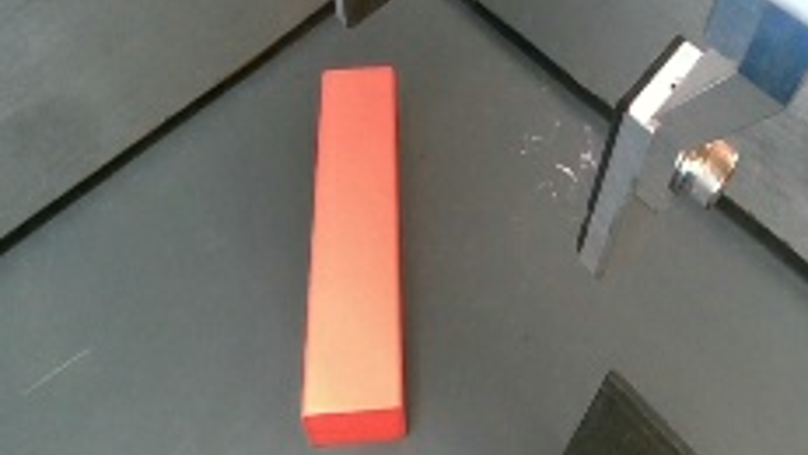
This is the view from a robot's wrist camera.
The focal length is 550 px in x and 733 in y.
Q1. How broad is the red block at x=351, y=393? Report lengths in cm.
A1. 3.8cm

Q2. Find the distance between the red block at x=351, y=393 and the camera. Report lengths in cm.
A2. 21.7cm

